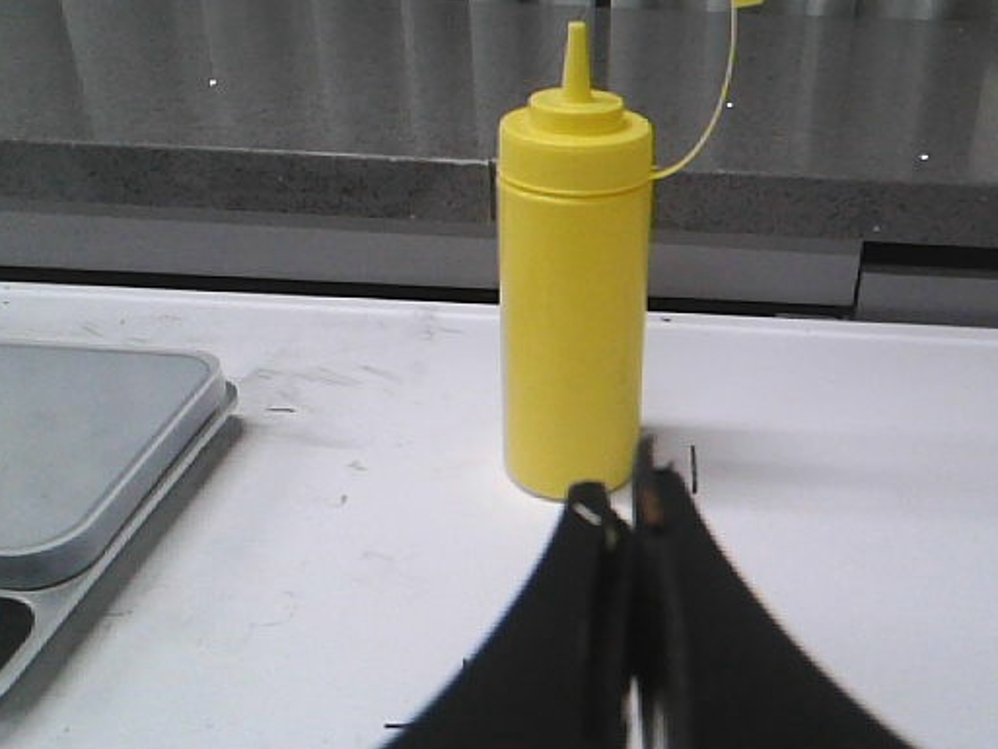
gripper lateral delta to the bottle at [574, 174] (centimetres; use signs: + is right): -1.8
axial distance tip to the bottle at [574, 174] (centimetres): 24.8
